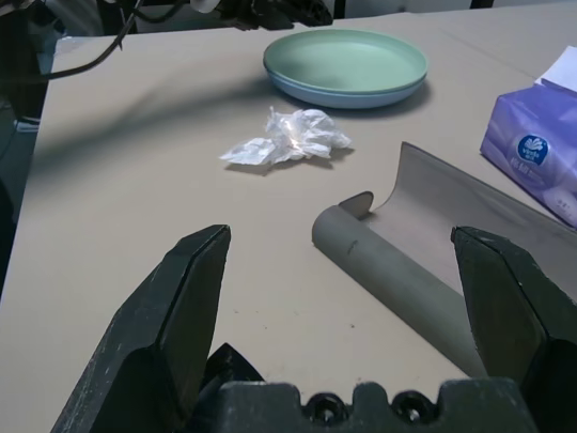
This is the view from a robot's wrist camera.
* **point (488, 212) camera distance (millimetres):** 260
* **depth offset the light blue plate near (323, 95) relative to point (547, 144) (millimetres):** 110
* **depth of point (252, 2) (millimetres):** 399
* **range to point (482, 241) (millimetres):** 105
* **depth order point (445, 257) vs point (232, 402) - farther:** point (445, 257)
* **lens-to-point (400, 275) distance (millimetres):** 234
* **Distance (point (488, 212), the light blue plate near (323, 95)) (millimetres):** 215
